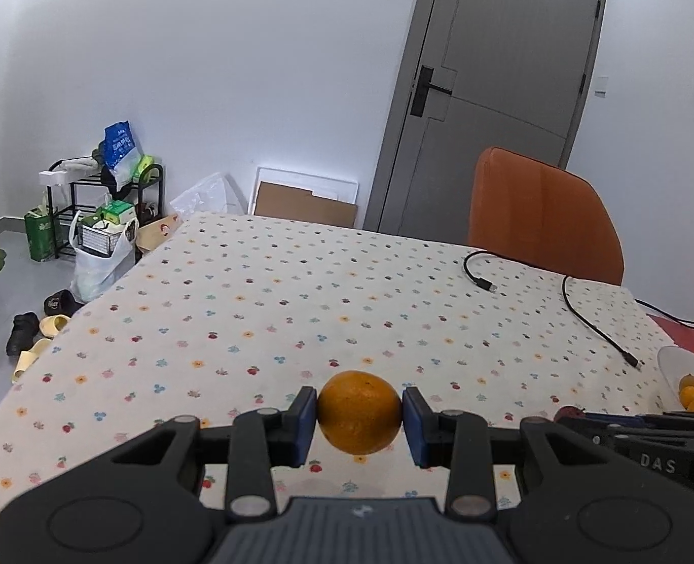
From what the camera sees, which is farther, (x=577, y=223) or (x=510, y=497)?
(x=577, y=223)

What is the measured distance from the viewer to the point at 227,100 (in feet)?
4.905

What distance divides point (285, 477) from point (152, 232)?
159.6 cm

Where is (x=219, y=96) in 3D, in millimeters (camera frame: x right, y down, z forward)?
(-574, -839, 1484)

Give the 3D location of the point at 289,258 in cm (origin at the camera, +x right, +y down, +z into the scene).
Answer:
(-6.0, -2.4, 39.3)

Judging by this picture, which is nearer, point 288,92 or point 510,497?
point 510,497

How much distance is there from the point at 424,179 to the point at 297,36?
0.864m

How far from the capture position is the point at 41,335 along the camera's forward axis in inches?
45.05

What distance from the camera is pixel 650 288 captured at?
3.162 ft

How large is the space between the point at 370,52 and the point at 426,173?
1.980 feet

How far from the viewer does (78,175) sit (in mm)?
1427

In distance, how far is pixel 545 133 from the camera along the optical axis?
4.967 feet

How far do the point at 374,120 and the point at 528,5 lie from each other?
95.4 cm

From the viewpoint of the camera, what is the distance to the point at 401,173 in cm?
163.4

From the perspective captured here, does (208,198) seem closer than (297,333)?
No

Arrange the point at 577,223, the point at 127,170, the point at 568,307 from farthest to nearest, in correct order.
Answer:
1. the point at 127,170
2. the point at 577,223
3. the point at 568,307

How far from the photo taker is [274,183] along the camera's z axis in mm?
1610

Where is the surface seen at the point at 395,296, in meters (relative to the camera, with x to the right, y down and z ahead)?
(0.047, 0.014, 0.360)

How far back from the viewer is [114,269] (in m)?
1.391

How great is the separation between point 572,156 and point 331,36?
4.074 ft

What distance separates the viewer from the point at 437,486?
0.592 feet

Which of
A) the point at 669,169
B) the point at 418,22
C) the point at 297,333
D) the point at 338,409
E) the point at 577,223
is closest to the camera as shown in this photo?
the point at 338,409

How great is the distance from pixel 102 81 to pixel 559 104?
87.48 inches
